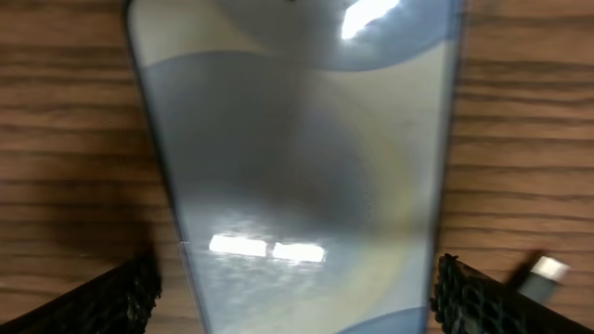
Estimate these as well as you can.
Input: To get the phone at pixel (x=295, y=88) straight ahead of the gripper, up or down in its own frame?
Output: up
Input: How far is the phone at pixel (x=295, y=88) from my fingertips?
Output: roughly 5.7 cm
